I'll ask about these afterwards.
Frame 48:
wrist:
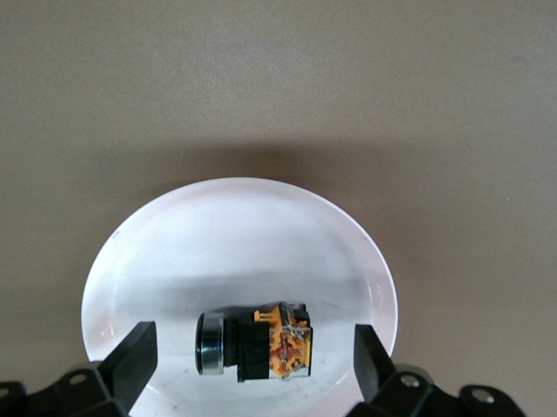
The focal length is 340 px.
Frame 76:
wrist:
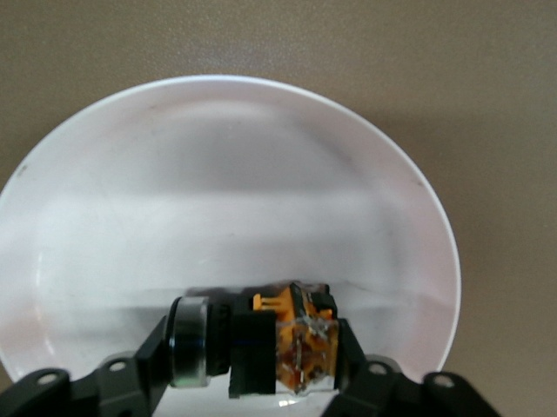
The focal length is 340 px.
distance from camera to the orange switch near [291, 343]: 12.7 centimetres
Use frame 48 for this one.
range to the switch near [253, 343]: 18.9 centimetres
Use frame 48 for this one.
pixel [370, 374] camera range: 12.2 centimetres
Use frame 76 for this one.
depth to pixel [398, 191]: 13.1 centimetres
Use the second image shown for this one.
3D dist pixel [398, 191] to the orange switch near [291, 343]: 7.1 centimetres
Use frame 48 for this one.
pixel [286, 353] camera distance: 19.3 centimetres
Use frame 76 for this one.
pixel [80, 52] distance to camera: 12.0 centimetres
